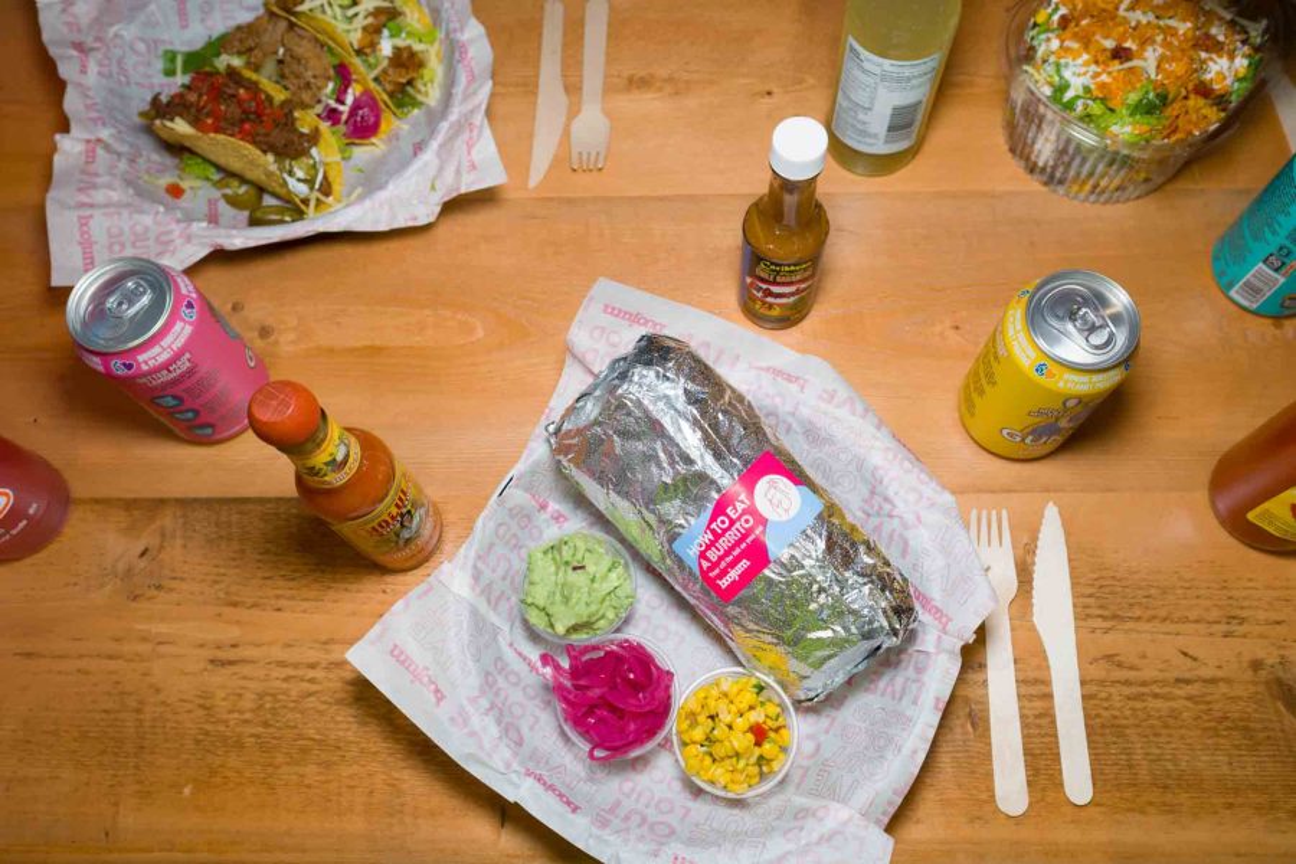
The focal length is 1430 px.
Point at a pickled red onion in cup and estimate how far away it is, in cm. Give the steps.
Pixel: (612, 696)
Edge pixels: (542, 654), (664, 732)
Size in the image = √((664 − 542)² + (732 − 654)²) = 145 px
Real size ≈ 7.6 cm
Distance from the camera = focal length × real size ÷ size in the image = 1430 × 7.6 ÷ 145 = 75.0 cm
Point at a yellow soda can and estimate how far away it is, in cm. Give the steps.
Pixel: (1049, 363)
Edge pixels: (981, 445), (1116, 284)
Size in the image = √((1116 − 981)² + (445 − 284)²) = 210 px
Real size ≈ 10.6 cm
Distance from the camera = focal length × real size ÷ size in the image = 1430 × 10.6 ÷ 210 = 72.2 cm
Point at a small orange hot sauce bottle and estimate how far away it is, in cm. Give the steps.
Pixel: (347, 478)
Edge pixels: (259, 389), (428, 558)
Size in the image = √((428 − 259)² + (558 − 389)²) = 239 px
Real size ≈ 11.9 cm
Distance from the camera = focal length × real size ÷ size in the image = 1430 × 11.9 ÷ 239 = 71.2 cm
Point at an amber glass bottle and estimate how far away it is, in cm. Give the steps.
Pixel: (786, 229)
Edge pixels: (771, 329), (804, 117)
Size in the image = √((804 − 771)² + (329 − 117)²) = 215 px
Real size ≈ 11.5 cm
Distance from the camera = focal length × real size ÷ size in the image = 1430 × 11.5 ÷ 215 = 76.5 cm
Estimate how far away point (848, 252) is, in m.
0.86
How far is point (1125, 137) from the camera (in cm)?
81.3
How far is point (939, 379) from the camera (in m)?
0.83
